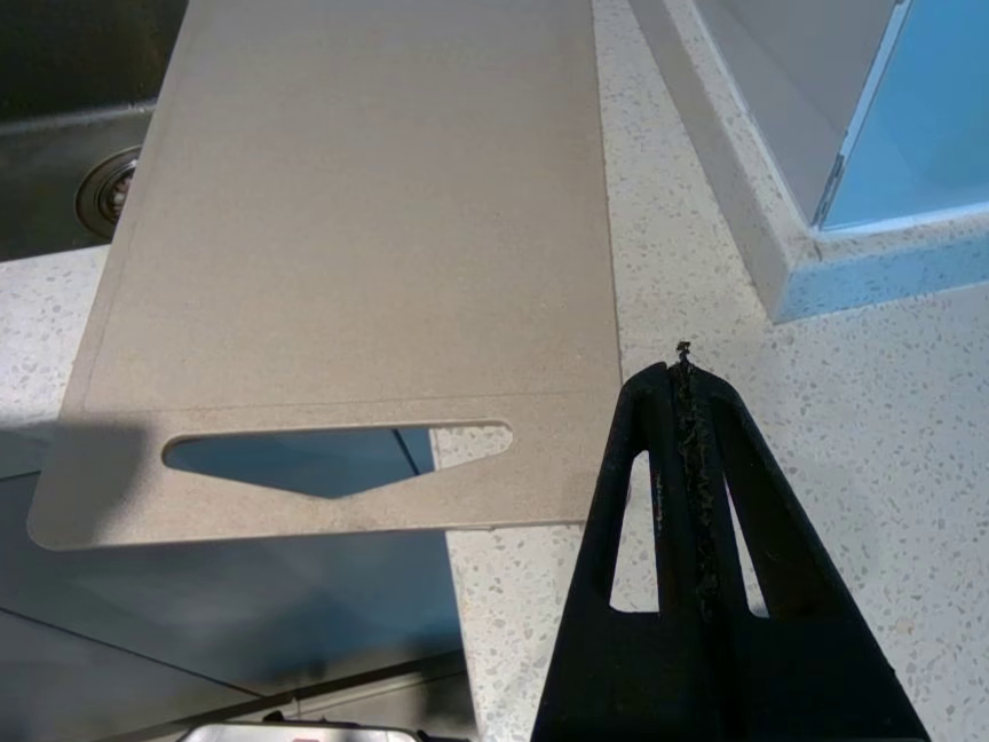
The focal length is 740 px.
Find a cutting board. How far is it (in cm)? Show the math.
Pixel: (364, 228)
Edges: (102, 276), (610, 250)
Span in pixels = √((610 − 102)² + (276 − 250)²) = 509 px
Physical span ≈ 25.6 cm
Distance = focal length × physical span / span in pixels = 740 × 25.6 / 509 = 37.2 cm
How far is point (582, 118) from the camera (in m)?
0.42
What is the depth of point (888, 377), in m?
0.35
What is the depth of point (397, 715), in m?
1.15
